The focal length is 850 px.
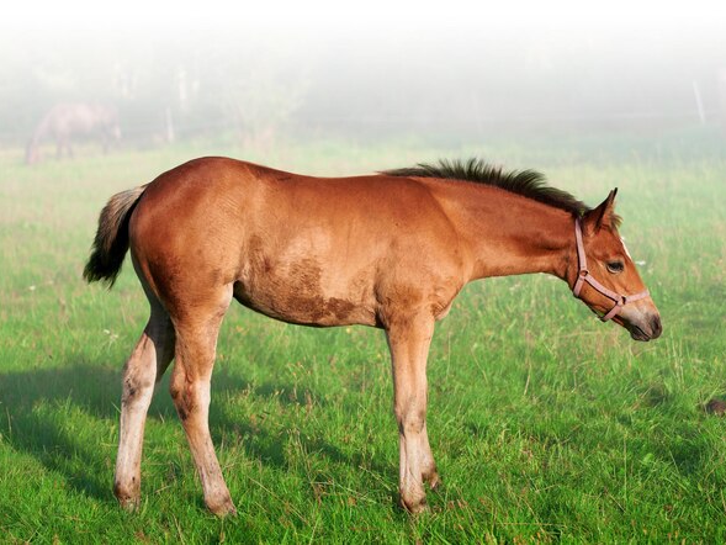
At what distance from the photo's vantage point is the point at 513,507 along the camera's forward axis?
14.5 feet

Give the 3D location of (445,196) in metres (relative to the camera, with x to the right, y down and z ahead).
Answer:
(0.50, -0.46, 5.13)

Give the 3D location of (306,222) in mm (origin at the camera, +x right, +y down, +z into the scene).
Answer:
(-316, -279, 4764)

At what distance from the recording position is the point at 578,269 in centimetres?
525

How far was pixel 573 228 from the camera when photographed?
5.23 m

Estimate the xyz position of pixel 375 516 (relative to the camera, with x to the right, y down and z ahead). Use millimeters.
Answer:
(64, 1258, 4414)

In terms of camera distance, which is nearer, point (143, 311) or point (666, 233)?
point (143, 311)

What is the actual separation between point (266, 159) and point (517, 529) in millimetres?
24281

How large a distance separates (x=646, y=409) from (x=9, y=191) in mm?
17928

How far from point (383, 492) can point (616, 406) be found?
7.34ft

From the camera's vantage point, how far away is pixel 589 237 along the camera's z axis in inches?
205

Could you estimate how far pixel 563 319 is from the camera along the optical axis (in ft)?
27.9

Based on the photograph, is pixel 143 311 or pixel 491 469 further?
pixel 143 311

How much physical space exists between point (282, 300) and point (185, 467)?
130 centimetres

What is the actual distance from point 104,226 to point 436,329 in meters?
4.31

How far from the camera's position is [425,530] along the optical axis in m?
4.34

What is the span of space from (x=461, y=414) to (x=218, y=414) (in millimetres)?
1768

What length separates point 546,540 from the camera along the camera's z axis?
4051 mm

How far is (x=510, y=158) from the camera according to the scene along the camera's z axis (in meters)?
26.0

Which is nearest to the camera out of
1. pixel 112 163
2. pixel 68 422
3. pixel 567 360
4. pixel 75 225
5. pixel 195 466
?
pixel 195 466

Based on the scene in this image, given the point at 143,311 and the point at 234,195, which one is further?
the point at 143,311

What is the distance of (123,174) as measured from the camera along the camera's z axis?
24528 mm

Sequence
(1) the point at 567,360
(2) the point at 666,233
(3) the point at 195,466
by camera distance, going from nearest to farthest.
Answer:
(3) the point at 195,466 → (1) the point at 567,360 → (2) the point at 666,233
